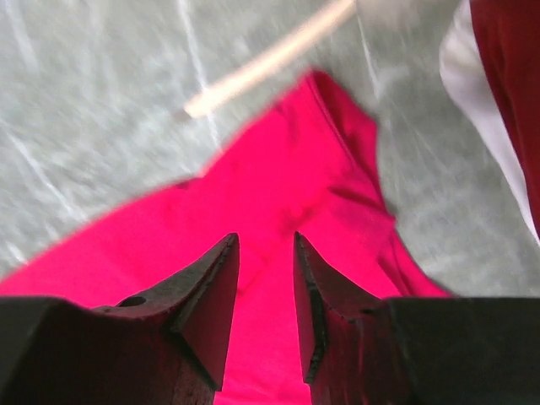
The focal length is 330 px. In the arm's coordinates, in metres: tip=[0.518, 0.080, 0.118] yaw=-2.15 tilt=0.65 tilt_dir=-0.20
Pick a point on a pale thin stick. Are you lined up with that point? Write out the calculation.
Pale thin stick: at (270, 59)
Where the gripper would land, going straight down: (306, 191)
Gap right in the image ≈ -0.027 m
Gap up in the image ≈ 0.089 m
Image right, in the arm's axes = (cos(yaw), sin(yaw)) = (cos(-2.15), sin(-2.15)) = (-0.547, -0.837)
Image up, in the arm's axes = (-sin(yaw), cos(yaw)) = (0.837, -0.547)
Move = gap right × image right + gap up × image up = -0.027 × (-0.547, -0.837) + 0.089 × (0.837, -0.547) = (0.089, -0.026) m
Goal = tip + move = (0.518, 0.080) + (0.089, -0.026) = (0.607, 0.054) m
Length of the move = √(0.089² + (-0.026)²) = 0.093 m
Lined up (within 0.02 m)? 0.093 ≥ 0.02, so no
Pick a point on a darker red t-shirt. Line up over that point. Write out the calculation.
Darker red t-shirt: at (506, 76)
Where the gripper would land, going straight down: (306, 191)
Gap right in the image ≈ 0.097 m
Gap up in the image ≈ 0.071 m
Image right, in the arm's axes = (cos(yaw), sin(yaw)) = (cos(-2.15), sin(-2.15)) = (-0.547, -0.837)
Image up, in the arm's axes = (-sin(yaw), cos(yaw)) = (0.837, -0.547)
Move = gap right × image right + gap up × image up = 0.097 × (-0.547, -0.837) + 0.071 × (0.837, -0.547) = (0.006, -0.120) m
Goal = tip + move = (0.518, 0.080) + (0.006, -0.120) = (0.524, -0.040) m
Length of the move = √(0.006² + (-0.120)²) = 0.120 m
Lined up already (within 0.02 m)? 0.120 ≥ 0.02, so no
